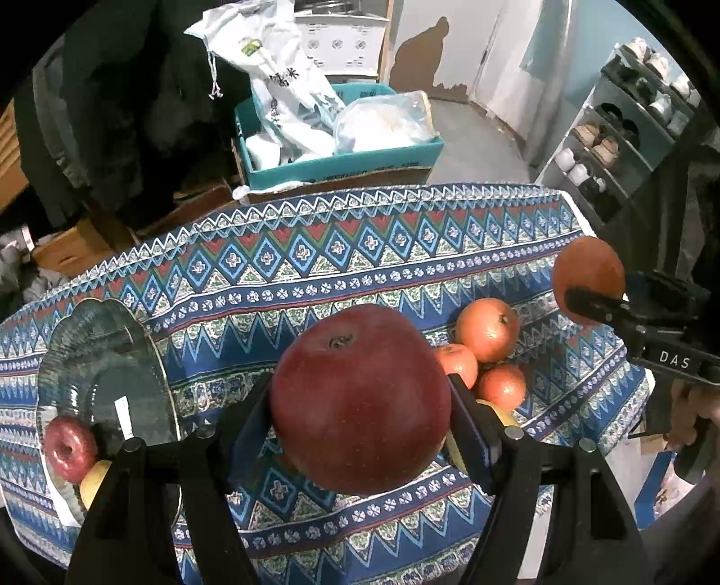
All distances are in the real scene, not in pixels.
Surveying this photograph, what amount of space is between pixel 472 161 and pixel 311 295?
1.132 meters

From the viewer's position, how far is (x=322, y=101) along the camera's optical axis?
397mm

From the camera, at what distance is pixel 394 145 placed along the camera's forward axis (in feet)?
1.395

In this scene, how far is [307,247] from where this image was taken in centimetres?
27.3

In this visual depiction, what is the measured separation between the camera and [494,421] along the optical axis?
7.6 centimetres

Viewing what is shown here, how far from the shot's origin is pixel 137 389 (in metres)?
0.194

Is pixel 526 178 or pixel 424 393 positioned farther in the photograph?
pixel 526 178

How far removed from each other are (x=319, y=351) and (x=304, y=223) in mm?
218

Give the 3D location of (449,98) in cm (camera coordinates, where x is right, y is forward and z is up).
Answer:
(58.1, 133.3, 130.4)

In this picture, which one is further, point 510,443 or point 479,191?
point 479,191

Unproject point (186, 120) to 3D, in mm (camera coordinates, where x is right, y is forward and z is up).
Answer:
(-308, 342, 329)

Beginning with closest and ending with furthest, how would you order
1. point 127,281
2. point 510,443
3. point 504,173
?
point 510,443 < point 127,281 < point 504,173

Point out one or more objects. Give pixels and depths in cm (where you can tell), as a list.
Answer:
- glass plate (104, 360)
- large red apple (360, 398): 7.6 cm
- teal box (342, 167): 39.5 cm
- patterned tablecloth (315, 266): 27.0 cm
- yellow fruit (95, 484)
- small red apple (70, 448)

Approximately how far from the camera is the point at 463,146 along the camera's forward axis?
1.082 metres

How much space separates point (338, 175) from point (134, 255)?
1.045 feet

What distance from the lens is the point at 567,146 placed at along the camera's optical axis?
0.746m

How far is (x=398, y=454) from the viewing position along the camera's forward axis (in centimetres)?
7.4

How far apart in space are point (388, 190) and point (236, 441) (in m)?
0.302
